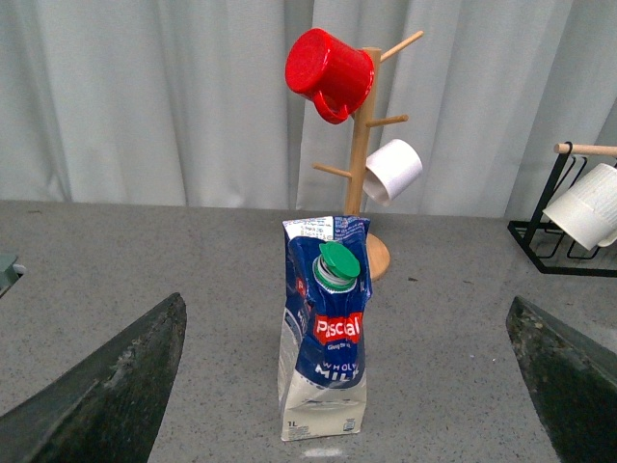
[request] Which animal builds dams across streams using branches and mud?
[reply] The beaver builds dams across streams.
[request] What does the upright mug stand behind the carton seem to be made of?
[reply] Light-coloured wood
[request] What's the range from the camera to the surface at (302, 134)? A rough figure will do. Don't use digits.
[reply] twenty-four inches
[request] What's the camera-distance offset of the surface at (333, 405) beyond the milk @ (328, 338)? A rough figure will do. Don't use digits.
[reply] two inches
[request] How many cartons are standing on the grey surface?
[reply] There is one carton.
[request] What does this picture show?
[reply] A blue and white Pascal carton with a green cap stands on a grey surface in front of a stand holding red and white mugs, with a pale curtain behind.
